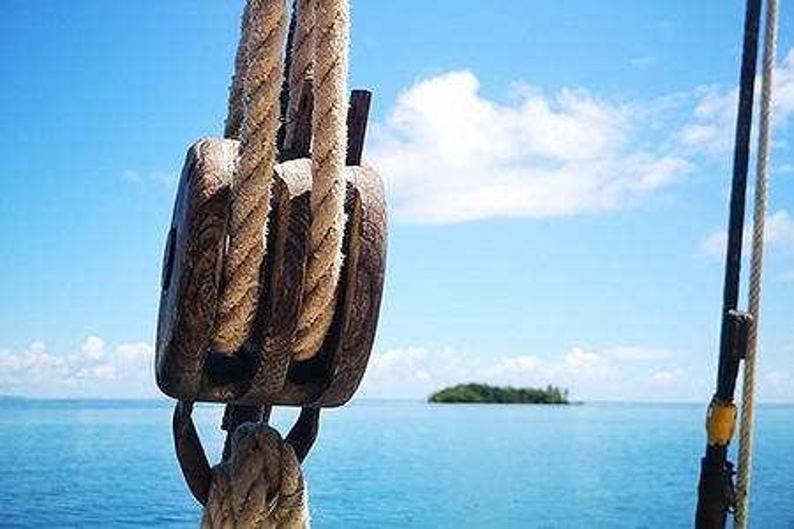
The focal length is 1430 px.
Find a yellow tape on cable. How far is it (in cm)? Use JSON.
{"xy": [720, 422], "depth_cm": 176.7}
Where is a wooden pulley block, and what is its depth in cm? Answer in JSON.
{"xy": [279, 283], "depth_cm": 108.1}
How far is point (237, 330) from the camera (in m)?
1.086
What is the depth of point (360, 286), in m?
1.109
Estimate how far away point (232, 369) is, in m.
1.124
